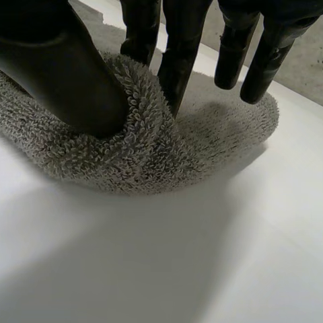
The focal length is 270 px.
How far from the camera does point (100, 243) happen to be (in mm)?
224

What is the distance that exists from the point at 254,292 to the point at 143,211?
0.120m

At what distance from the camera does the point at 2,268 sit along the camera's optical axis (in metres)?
0.189

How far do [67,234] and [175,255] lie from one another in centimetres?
9.5

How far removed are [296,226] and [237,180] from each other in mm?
80

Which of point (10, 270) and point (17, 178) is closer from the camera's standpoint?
point (10, 270)

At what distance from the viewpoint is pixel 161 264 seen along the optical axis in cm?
22.6

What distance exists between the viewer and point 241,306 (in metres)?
0.222

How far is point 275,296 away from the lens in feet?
0.776

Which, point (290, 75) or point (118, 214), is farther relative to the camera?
point (290, 75)

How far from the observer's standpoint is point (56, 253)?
0.208 m

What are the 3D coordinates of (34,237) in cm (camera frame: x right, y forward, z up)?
(-10.4, 21.1, -6.2)

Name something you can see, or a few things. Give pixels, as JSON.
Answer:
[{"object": "towel", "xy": [137, 155]}]

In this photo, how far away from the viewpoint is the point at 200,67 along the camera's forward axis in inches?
22.40

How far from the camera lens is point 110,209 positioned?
0.247 meters

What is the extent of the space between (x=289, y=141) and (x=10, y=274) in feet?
1.354

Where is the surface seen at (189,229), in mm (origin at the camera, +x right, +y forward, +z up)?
(27, 258, -65)
